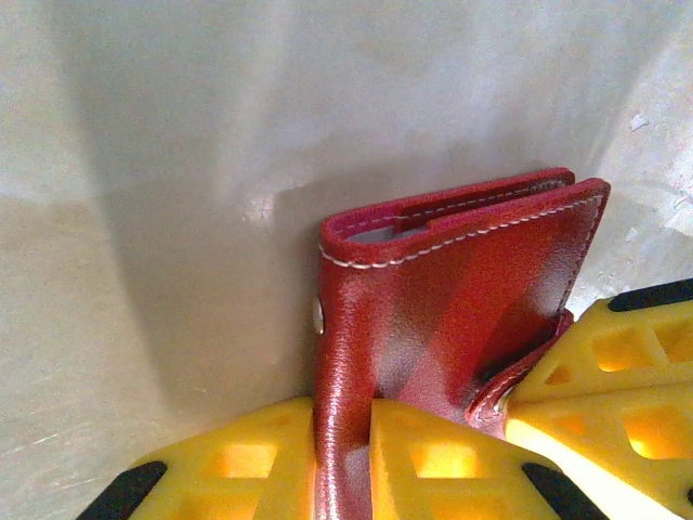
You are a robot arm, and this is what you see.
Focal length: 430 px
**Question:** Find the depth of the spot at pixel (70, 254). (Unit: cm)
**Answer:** Approximately 5.2 cm.

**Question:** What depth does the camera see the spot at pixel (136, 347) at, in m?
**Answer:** Approximately 0.062 m.

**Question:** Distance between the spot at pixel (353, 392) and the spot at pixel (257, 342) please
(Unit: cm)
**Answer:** Approximately 2.0 cm.

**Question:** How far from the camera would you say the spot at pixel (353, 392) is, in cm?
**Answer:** Approximately 7.7 cm.

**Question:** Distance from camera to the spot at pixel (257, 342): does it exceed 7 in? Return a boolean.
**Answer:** False

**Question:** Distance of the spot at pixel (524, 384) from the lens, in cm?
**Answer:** Approximately 10.4 cm.

